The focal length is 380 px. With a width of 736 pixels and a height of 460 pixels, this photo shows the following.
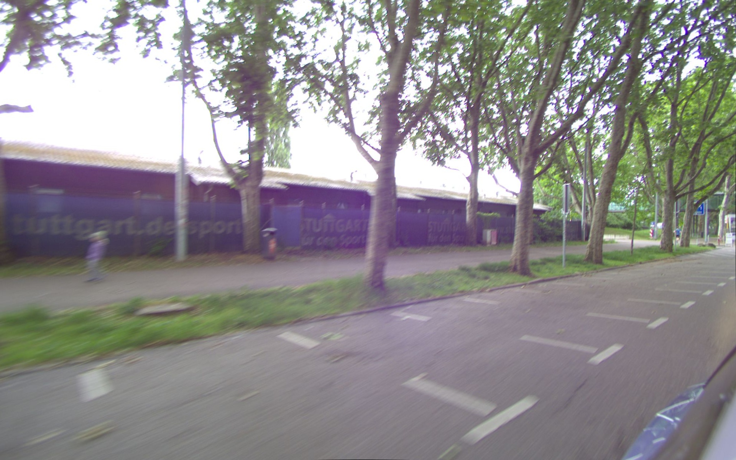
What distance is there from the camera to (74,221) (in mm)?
11755

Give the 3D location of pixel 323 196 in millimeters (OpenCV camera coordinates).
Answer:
(-2465, -1750, 23831)

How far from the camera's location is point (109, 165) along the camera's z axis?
16212 mm

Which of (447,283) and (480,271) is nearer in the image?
(447,283)

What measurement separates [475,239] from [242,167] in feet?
49.9

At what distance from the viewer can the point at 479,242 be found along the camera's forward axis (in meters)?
25.8

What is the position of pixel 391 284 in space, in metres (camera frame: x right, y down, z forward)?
(0.74, 1.45, 9.77)

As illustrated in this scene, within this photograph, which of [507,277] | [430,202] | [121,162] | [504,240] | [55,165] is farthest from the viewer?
[430,202]

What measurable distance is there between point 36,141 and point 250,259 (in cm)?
1338

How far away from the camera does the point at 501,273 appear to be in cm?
1321

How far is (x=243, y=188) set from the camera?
1421 centimetres

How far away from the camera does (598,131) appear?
130ft

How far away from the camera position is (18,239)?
10972 mm

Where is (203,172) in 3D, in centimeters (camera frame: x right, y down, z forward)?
(-807, -259, 1926)

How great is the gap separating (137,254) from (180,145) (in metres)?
3.87

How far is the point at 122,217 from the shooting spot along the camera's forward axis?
12.6m

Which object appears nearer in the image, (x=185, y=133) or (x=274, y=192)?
(x=185, y=133)

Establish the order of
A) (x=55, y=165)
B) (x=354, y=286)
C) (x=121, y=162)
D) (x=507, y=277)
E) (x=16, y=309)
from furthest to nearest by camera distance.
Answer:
1. (x=121, y=162)
2. (x=55, y=165)
3. (x=507, y=277)
4. (x=354, y=286)
5. (x=16, y=309)

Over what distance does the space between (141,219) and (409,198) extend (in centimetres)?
1725

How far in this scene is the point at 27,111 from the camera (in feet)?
40.6

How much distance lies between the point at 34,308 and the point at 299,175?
19410mm

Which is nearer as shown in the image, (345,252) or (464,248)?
(345,252)

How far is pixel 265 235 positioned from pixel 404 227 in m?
9.75
